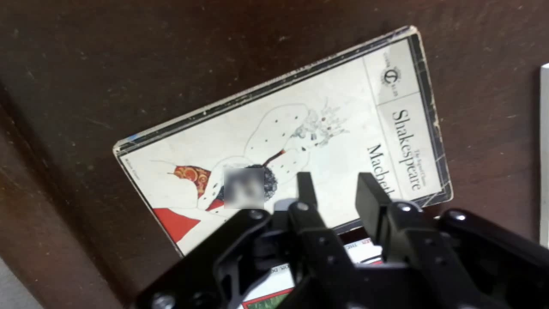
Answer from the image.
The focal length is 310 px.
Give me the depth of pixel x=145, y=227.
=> approx. 21.5 cm
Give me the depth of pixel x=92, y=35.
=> approx. 16.7 cm
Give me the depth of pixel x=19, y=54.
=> approx. 16.8 cm
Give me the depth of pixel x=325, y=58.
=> approx. 18.1 cm
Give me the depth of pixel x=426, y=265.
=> approx. 8.7 cm
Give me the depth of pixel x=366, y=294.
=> approx. 7.5 cm
